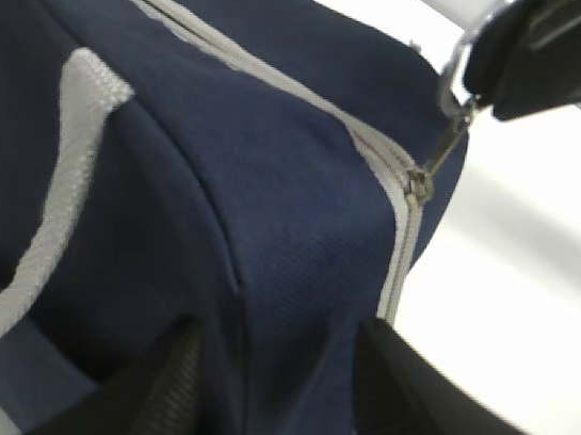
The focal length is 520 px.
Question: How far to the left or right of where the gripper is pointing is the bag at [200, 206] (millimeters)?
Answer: left 17

